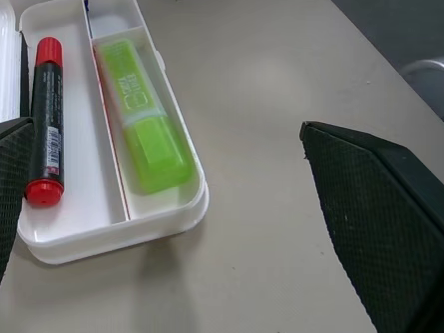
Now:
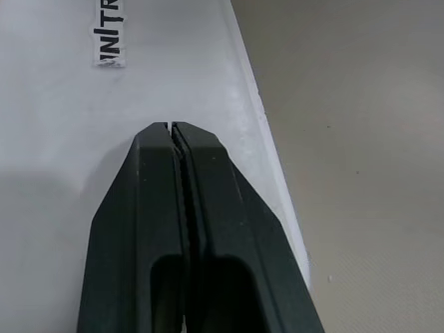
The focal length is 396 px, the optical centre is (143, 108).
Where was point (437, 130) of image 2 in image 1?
[285, 93]
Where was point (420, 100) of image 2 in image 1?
[275, 78]
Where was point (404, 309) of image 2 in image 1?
[261, 184]
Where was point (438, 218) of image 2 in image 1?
[282, 138]
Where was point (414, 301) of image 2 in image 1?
[267, 180]
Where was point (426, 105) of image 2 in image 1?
[279, 80]
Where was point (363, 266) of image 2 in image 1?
[239, 167]
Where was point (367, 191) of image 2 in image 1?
[241, 129]
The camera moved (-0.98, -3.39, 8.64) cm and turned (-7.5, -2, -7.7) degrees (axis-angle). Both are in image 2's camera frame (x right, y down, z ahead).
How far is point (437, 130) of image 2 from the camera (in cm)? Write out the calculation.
Match in image 1: (285, 93)
Lens distortion: too large to triangulate
Estimated depth ≈ 13.4 cm
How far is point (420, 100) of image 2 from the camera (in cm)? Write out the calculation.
Match in image 1: (275, 78)
Lens distortion: too large to triangulate
Estimated depth ≈ 14.0 cm
